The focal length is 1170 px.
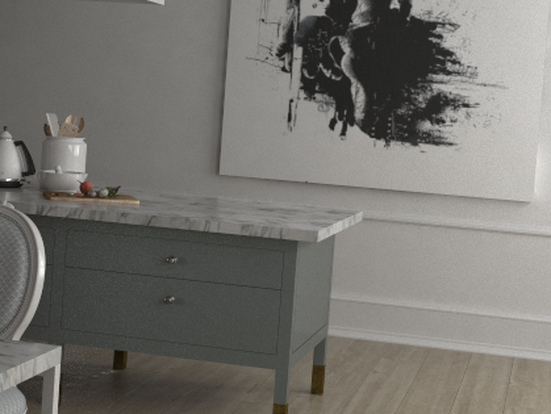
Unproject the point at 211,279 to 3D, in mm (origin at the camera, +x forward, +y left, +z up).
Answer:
(3976, 218, -245)

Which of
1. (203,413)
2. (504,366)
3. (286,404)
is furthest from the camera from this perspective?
(504,366)

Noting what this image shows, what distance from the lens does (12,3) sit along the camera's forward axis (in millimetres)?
6085

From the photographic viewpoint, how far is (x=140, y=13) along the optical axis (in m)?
5.92

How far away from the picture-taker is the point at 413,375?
5.03 meters

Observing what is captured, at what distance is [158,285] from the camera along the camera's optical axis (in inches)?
158

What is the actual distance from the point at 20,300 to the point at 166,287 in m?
1.08

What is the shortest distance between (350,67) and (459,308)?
128 cm

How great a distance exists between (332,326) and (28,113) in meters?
1.93

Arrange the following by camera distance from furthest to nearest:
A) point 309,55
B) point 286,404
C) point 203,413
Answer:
point 309,55
point 203,413
point 286,404

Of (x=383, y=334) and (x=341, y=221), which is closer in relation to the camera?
(x=341, y=221)

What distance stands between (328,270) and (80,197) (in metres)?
0.98

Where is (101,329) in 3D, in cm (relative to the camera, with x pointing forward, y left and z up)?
(408, 60, -42)

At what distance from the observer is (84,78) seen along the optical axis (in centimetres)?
602

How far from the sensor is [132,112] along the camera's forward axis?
597 cm

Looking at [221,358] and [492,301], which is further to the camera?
[492,301]

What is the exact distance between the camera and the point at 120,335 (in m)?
4.08

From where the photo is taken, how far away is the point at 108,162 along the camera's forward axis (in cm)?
602

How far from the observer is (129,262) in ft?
13.3

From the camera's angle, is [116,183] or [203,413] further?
[116,183]

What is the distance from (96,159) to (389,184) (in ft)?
5.04

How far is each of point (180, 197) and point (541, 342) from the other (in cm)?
199

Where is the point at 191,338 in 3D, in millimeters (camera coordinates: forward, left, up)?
(4008, 287, -448)
